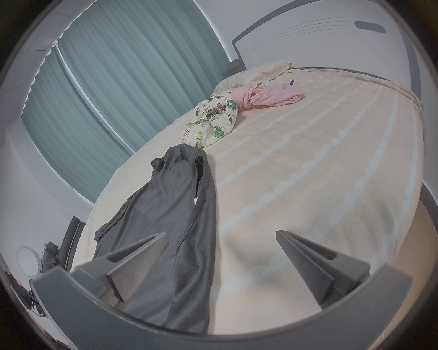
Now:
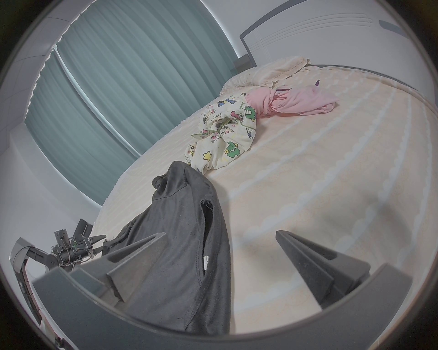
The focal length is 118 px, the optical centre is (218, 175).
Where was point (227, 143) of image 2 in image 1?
[214, 127]
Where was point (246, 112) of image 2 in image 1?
[228, 103]
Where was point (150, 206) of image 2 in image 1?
[150, 181]
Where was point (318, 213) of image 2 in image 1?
[275, 160]
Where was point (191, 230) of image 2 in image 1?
[185, 186]
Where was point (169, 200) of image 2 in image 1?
[166, 173]
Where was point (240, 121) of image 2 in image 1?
[224, 111]
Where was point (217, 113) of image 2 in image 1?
[207, 106]
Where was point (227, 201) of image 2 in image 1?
[213, 163]
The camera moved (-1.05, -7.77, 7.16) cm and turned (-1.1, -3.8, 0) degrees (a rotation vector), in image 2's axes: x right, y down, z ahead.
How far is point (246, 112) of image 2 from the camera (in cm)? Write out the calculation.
Same point in image 1: (228, 103)
Lens distortion: too large to triangulate
Depth by eye ≈ 23.7 cm
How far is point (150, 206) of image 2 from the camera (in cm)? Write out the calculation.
Same point in image 1: (150, 181)
Lens distortion: too large to triangulate
Depth by eye ≈ 30.9 cm
